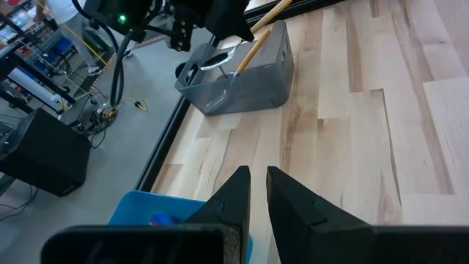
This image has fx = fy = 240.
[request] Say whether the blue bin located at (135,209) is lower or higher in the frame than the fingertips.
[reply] lower
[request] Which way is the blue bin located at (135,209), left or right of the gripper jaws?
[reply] left
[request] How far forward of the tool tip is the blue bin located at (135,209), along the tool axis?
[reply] 17.8cm
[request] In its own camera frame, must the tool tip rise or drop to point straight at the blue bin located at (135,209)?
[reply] down
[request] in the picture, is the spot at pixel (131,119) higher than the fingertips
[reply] yes
